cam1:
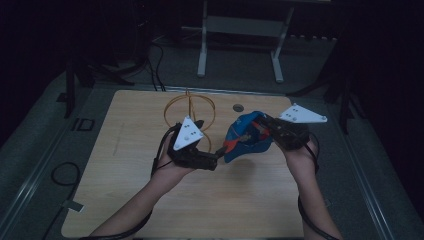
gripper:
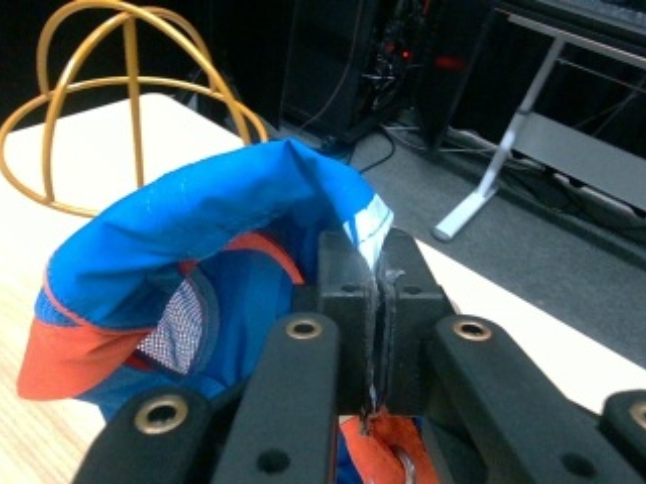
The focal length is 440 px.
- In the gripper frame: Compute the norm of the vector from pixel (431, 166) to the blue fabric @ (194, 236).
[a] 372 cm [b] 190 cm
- b
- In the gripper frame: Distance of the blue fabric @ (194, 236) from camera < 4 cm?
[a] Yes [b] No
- b
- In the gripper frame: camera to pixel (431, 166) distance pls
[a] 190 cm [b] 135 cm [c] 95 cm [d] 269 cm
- a
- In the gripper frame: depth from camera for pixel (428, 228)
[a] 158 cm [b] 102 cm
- a
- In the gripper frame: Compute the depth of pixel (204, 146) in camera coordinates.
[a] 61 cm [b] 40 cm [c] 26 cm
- a
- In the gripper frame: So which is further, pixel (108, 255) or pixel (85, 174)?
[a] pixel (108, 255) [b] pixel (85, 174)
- b
